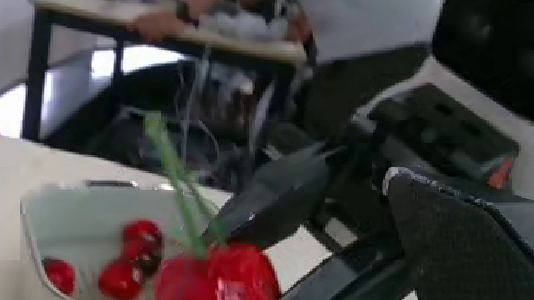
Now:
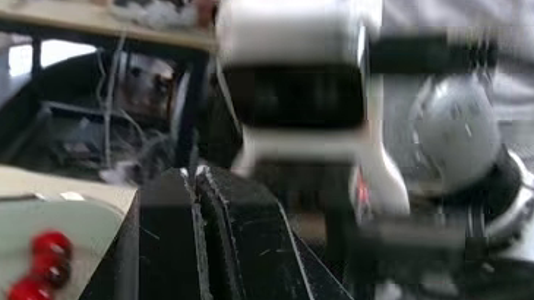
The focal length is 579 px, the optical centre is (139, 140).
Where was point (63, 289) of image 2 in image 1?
[153, 275]
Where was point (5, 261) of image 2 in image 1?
[96, 244]
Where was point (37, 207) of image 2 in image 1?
[131, 194]
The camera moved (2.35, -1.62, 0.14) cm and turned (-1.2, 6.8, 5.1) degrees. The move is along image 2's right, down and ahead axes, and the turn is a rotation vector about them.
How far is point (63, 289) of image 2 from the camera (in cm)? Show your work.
In image 1: (153, 275)
Lens distortion: small
Without the rotation = (153, 275) rotated by (1.2, -6.8, -5.1) degrees = (96, 264)
Parallax in x = 96 - 63 = 33 px
Pixels from centre = 96 - 139 = -43 px
Depth = (focal length * move right - pixels from centre * move ahead) / parallax = (579 * 2.35 - (-43) * 0.14) / 33 = (1360.65 - (-6.02)) / 33 = 1366.67 / 33 = 41.4 cm
